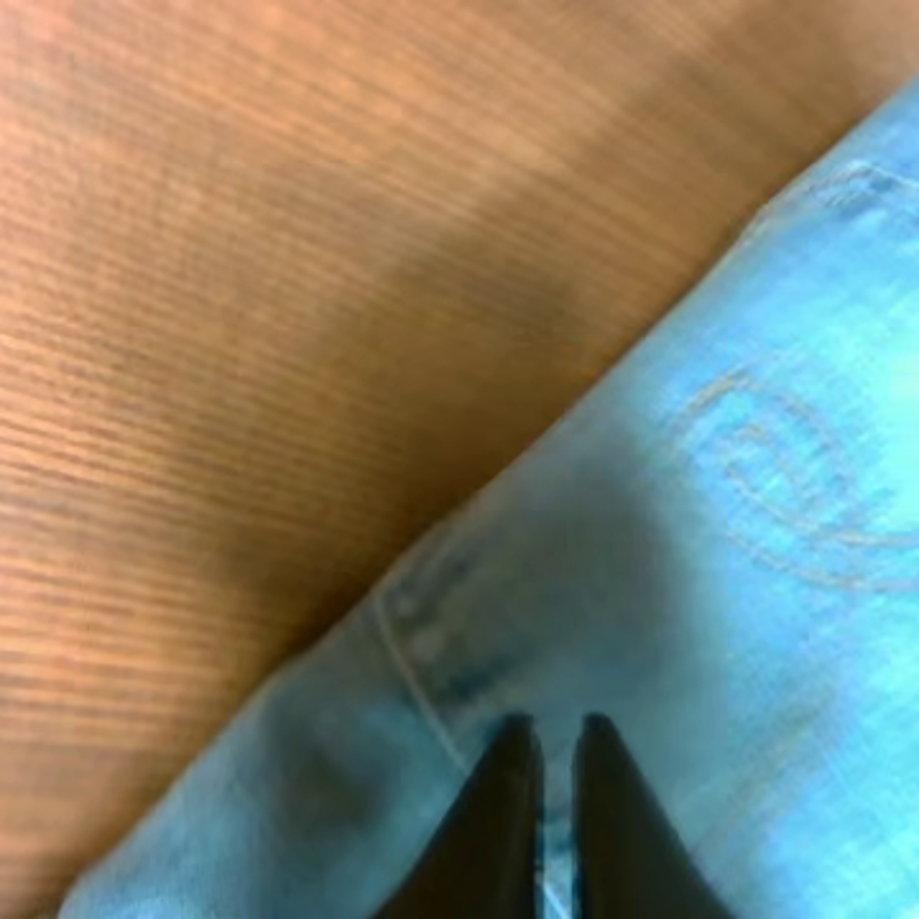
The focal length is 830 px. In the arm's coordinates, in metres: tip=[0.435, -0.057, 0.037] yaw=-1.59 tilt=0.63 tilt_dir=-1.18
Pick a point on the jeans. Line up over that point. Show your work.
Jeans: pixel (851, 552)
Going straight down, the gripper lands at: (399, 617)
Error right in the image ≈ 0.103 m
Error up in the image ≈ -0.005 m, after correcting for the viewing angle (in raw pixels, the point is above the landing spot)
Image right, in the arm's axes = (cos(yaw), sin(yaw)) = (cos(-1.59), sin(-1.59)) = (-0.019, -1.000)
Image up, in the arm's axes = (-sin(yaw), cos(yaw)) = (1.000, -0.019)
Move = error right × image right + error up × image up = 0.103 × (-0.019, -1.000) + (-0.005) × (1.000, -0.019) = (-0.007, -0.103) m
New position = tip + move = (0.435, -0.057) + (-0.007, -0.103) = (0.428, -0.160) m
Distance to move = √((-0.007)² + (-0.103)²) = 0.103 m
Lined up before moving (within 0.02 m)? 0.103 ≥ 0.02, so no
